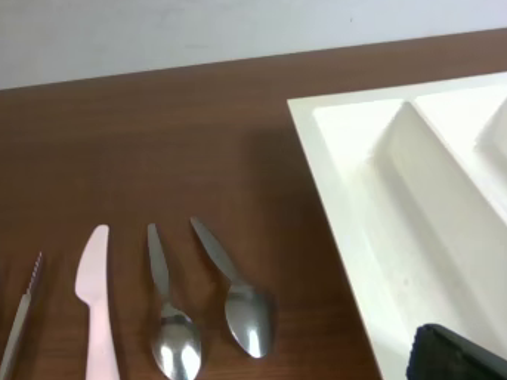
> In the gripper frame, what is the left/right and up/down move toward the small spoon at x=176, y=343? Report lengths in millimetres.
left by 5 / down by 127
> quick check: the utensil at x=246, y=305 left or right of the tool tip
right
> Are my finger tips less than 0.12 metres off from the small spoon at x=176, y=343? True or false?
false
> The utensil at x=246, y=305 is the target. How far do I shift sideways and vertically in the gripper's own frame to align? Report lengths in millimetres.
right by 36 / down by 117
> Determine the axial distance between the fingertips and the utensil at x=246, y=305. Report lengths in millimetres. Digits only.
152
